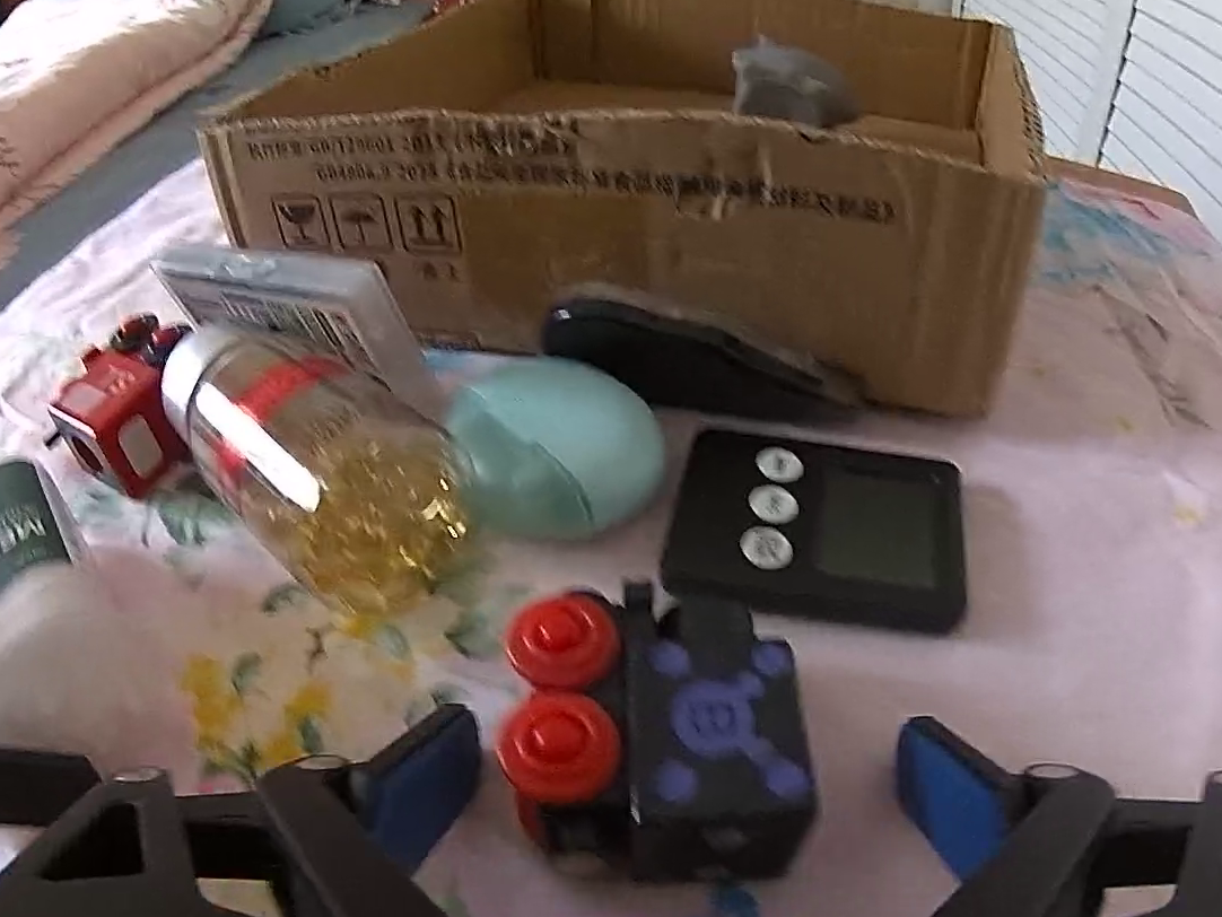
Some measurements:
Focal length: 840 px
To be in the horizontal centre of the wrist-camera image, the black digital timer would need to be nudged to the left.
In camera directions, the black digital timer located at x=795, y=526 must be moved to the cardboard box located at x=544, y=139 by 6 centimeters left, 10 centimeters up and 0 centimeters forward.
